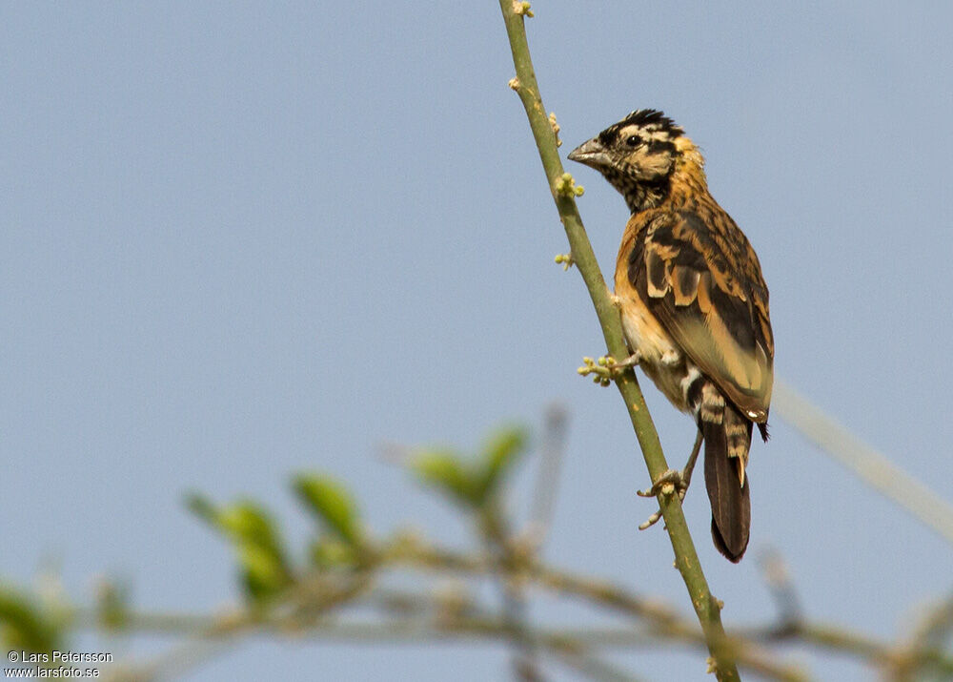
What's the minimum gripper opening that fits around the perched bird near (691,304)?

Approx. 0.04 metres

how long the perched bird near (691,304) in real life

Approx. 0.12 metres

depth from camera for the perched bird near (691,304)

Approx. 0.48 metres

